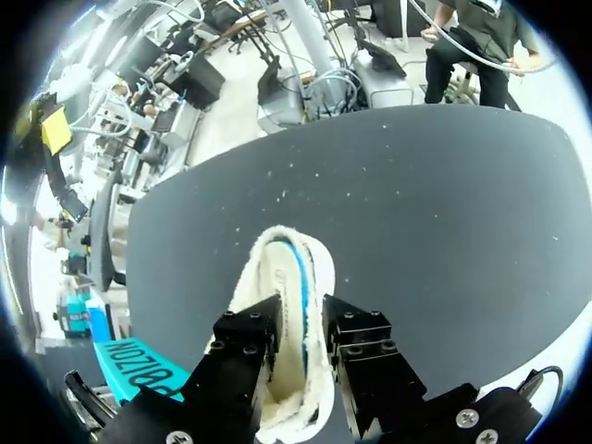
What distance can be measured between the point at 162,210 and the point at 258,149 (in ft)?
0.849

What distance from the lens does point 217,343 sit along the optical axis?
6.8cm

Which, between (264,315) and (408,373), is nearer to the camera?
(408,373)

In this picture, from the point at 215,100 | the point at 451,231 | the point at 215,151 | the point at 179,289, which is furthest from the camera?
the point at 215,100

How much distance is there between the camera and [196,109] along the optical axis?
1525 millimetres

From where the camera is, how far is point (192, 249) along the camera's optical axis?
0.905 feet

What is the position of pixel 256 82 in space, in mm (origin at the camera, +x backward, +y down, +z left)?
(-1406, -1334, 416)

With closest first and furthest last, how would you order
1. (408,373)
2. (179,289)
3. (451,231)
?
(408,373) < (451,231) < (179,289)

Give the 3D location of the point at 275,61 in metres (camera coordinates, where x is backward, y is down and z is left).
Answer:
(-0.716, -0.839, 0.135)

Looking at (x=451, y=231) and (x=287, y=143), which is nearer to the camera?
(x=451, y=231)

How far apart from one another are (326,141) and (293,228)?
11.4 cm

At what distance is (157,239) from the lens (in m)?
0.329

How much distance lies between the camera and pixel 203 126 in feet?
5.070

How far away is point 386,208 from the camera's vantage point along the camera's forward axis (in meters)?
0.185

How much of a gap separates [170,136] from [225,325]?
1.916 meters

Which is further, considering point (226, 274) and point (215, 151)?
point (215, 151)

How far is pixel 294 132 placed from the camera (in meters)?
0.242

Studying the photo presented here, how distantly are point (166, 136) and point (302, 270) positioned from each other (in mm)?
1910

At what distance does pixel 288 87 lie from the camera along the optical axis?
0.826 meters

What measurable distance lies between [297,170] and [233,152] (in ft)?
0.410

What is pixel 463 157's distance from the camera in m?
0.156

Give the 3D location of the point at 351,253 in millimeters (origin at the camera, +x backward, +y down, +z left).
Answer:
(-191, 26, -50)

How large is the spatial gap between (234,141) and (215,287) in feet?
4.425
